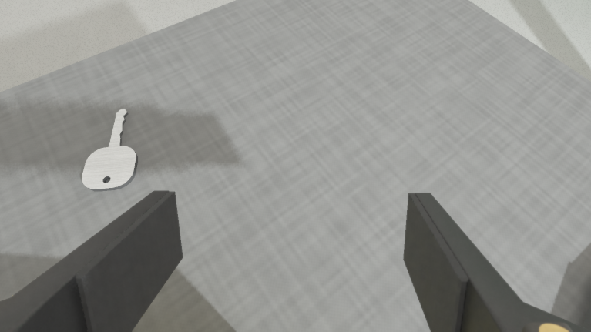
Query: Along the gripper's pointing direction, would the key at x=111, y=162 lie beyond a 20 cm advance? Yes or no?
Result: No.
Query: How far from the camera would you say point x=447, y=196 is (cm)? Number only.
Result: 19.4
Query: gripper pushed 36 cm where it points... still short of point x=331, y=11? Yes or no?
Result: No.
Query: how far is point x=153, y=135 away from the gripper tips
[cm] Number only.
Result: 13.7
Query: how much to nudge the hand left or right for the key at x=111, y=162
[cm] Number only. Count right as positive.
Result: -11.0
